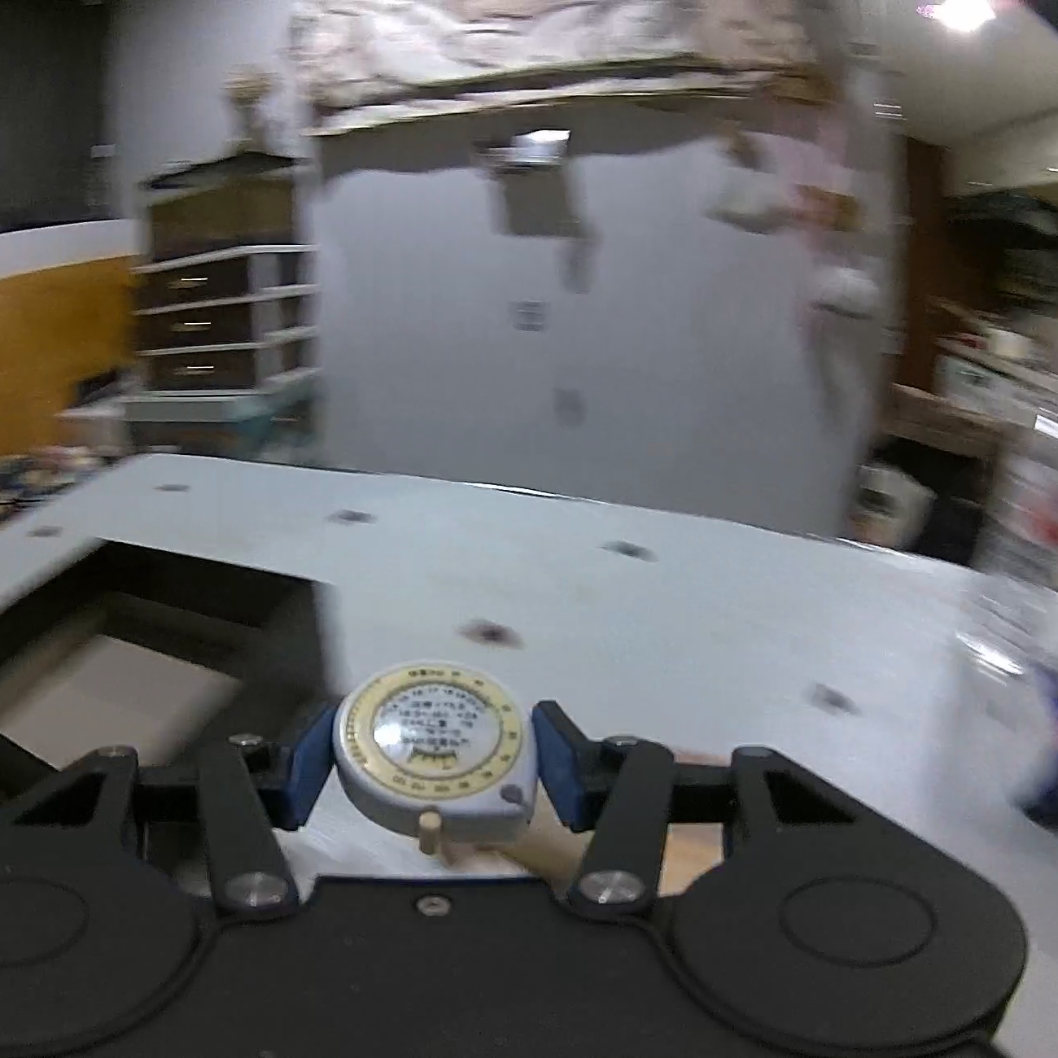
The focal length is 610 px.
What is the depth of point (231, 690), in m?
0.255
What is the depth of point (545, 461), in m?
1.168
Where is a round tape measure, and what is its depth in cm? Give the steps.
Pixel: (432, 740)
Edge pixels: (338, 768), (533, 741)
Span in the image = √((533 - 338)² + (768 - 741)²) = 197 px
True span ≈ 4.0 cm
Depth = focal length × true span / span in the image = 610 × 4.0 / 197 = 12.4 cm
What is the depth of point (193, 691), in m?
0.345
